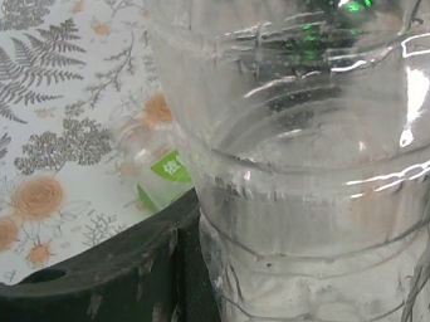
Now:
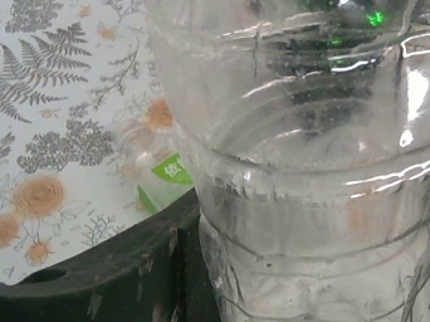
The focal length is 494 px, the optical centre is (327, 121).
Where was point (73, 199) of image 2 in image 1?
[72, 199]
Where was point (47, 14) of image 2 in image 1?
[39, 11]
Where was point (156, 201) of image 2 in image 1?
[156, 200]
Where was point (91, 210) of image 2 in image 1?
[91, 210]
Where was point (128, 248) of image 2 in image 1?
on the gripper
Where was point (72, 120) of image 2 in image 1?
[68, 118]
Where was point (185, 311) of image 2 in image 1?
on the gripper
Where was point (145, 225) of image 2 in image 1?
on the gripper
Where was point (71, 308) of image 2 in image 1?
on the gripper
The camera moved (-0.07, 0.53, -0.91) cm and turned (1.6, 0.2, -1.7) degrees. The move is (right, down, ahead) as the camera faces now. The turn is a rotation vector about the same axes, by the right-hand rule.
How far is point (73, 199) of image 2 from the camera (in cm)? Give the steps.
Same point in image 1: (72, 199)
Lens distortion: small
With the camera's turn undone = (72, 199) rotated by (-1.6, -0.2, 1.7) degrees = (66, 206)
Shift in x = 66 - 73 = -7 px, too small to triangulate
Estimated depth ≈ 45.1 cm
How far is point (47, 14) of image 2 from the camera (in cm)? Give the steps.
Same point in image 1: (39, 11)
Lens distortion: small
With the camera's turn undone = (39, 11) rotated by (-1.6, -0.2, 1.7) degrees = (42, 17)
Shift in x = 42 - 47 = -5 px, too small to triangulate
Estimated depth ≈ 56.5 cm
